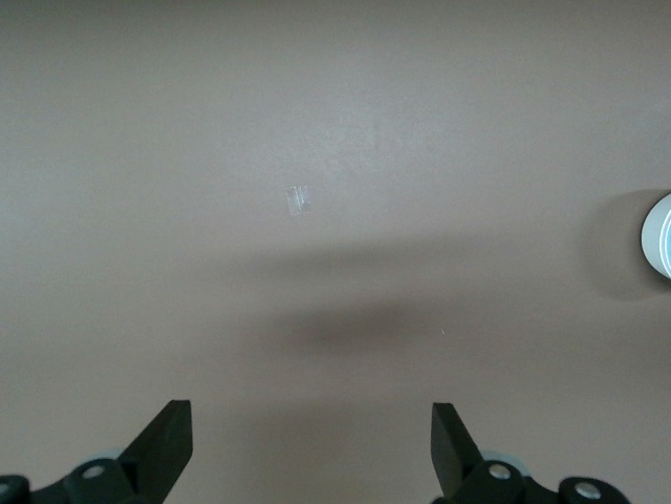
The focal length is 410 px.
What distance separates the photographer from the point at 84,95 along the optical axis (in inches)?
17.42

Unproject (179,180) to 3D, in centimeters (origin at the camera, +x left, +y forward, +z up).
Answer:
(17.8, 45.4, 8.6)

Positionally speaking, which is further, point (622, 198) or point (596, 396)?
point (596, 396)

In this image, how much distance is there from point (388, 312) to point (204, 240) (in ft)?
0.743

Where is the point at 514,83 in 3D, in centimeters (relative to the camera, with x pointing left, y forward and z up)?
(-18.4, 42.3, 18.1)

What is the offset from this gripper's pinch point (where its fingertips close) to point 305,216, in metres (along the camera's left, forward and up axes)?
(0.027, 0.292, 0.107)

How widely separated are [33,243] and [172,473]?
464mm

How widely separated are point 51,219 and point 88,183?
0.210ft

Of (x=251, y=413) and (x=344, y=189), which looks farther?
(x=251, y=413)

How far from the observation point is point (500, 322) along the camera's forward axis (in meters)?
0.468

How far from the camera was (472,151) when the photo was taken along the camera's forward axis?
43.6cm

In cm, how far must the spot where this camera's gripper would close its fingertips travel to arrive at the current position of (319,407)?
35.4

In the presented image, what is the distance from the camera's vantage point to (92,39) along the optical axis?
0.433 meters

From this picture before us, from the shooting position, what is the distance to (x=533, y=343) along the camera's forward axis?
47.1 cm

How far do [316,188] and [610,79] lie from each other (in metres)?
0.327

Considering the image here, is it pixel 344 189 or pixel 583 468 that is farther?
pixel 583 468

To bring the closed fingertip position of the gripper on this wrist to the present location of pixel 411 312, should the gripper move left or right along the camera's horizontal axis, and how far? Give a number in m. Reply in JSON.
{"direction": "right", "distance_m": 0.094}

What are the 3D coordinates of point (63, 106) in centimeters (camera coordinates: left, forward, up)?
(30.5, 44.5, 16.6)

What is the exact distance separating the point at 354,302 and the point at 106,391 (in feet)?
1.087

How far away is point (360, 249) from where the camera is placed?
0.460 m

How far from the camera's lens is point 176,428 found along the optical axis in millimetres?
137

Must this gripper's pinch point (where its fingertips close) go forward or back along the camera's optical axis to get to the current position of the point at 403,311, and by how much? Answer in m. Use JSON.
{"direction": "forward", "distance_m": 0.307}

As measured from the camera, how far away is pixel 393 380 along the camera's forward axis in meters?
0.486

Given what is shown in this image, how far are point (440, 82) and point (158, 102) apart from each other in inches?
12.00

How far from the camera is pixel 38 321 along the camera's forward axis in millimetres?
491
